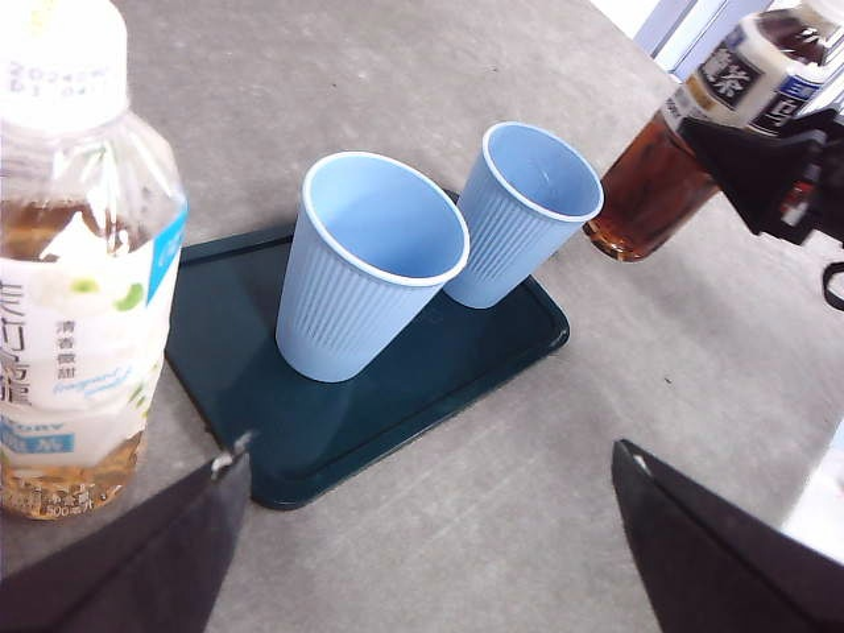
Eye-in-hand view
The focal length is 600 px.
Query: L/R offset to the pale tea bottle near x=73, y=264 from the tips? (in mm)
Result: 84 to the left
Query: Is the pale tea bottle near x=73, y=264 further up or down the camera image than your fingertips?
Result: up
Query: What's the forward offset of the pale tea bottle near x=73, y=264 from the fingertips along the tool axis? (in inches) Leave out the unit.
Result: 1.2
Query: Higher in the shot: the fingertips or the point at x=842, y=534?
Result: the fingertips
